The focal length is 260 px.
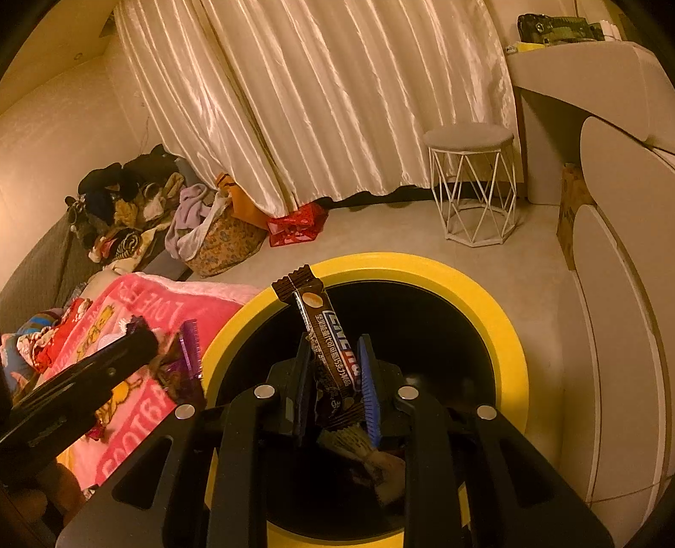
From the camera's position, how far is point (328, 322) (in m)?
0.112

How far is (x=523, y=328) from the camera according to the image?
2.107 ft

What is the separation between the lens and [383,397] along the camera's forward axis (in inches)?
3.04

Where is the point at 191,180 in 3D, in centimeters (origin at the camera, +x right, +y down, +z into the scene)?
(-109.7, -70.8, 165.2)

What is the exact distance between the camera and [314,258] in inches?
51.86

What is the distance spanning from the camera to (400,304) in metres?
0.246

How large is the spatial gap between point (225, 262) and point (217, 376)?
1412mm

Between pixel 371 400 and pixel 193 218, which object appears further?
pixel 193 218

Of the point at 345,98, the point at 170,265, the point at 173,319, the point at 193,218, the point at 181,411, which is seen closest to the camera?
the point at 181,411

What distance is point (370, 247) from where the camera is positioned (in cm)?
121.6

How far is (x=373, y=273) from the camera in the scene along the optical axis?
250 millimetres

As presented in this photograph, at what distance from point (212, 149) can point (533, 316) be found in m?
1.919

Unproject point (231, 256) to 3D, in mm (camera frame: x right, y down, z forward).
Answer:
(-645, -107, 1490)

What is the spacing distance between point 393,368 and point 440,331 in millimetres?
146

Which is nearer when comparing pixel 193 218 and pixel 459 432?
pixel 459 432

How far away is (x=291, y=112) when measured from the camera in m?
1.137

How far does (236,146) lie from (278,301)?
135.5 cm
